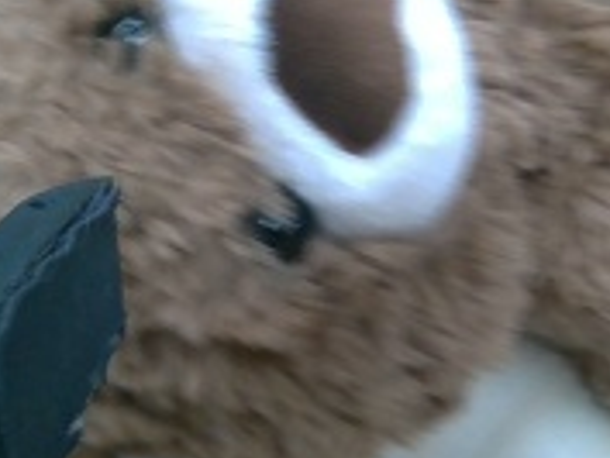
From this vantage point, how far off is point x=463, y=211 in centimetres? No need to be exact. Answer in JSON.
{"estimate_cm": 15}
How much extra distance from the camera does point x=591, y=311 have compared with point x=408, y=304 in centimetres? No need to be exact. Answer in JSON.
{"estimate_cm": 3}
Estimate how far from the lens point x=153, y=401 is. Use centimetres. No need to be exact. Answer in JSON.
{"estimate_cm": 14}
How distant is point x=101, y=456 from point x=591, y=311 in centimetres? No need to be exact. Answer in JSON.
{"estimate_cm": 12}
